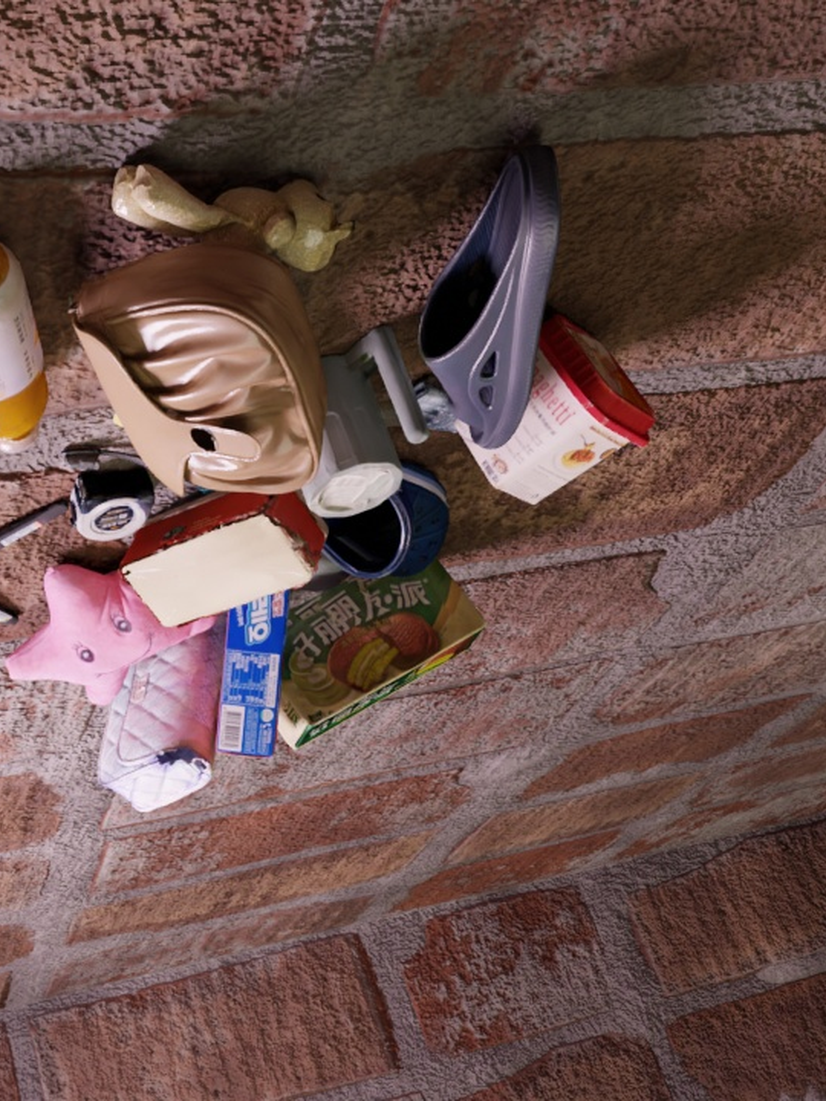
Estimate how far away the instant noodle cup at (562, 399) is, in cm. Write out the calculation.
Edges: (606, 347), (493, 487)
Physical span ≈ 14.8 cm
Span in the image = sqrt((606 - 493)^2 + (487 - 347)^2) = 180 px
Focal length ≈ 1400 px
Depth = focal length * physical span / span in the image = 1400 * 14.8 / 180 = 115.1 cm
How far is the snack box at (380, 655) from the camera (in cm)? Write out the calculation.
Edges: (277, 730), (480, 611)
Physical span ≈ 23.5 cm
Span in the image = sqrt((480 - 277)^2 + (730 - 611)^2) = 235 px
Depth = focal length * physical span / span in the image = 1400 * 23.5 / 235 = 140.0 cm
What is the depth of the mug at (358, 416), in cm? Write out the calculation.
Edges: (383, 326), (355, 515)
Physical span ≈ 15.1 cm
Span in the image = sqrt((383 - 355)^2 + (515 - 326)^2) = 191 px
Depth = focal length * physical span / span in the image = 1400 * 15.1 / 191 = 110.7 cm
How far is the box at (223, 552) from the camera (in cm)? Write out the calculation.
Edges: (126, 582), (317, 518)
Physical span ≈ 17.3 cm
Span in the image = sqrt((317 - 126)^2 + (582 - 518)^2) = 201 px
Depth = focal length * physical span / span in the image = 1400 * 17.3 / 201 = 120.5 cm
